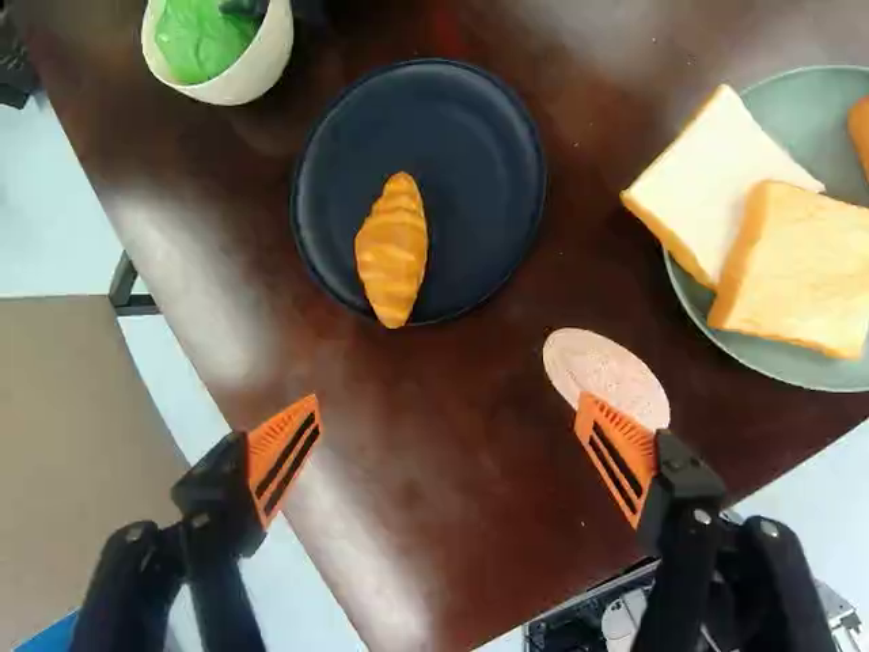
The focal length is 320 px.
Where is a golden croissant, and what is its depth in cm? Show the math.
Pixel: (394, 234)
Opposite edges: (391, 177), (391, 328)
Apparent size = 328 - 177 = 151 px
Physical size: about 13.9 cm
Depth = focal length * physical size / apparent size = 320 * 13.9 / 151 = 29.5 cm
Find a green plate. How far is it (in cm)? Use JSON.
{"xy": [801, 105], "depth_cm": 25.0}
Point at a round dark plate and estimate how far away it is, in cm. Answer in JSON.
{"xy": [439, 121], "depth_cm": 32.1}
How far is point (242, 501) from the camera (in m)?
0.11
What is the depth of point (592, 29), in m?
0.29
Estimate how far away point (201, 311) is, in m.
0.39
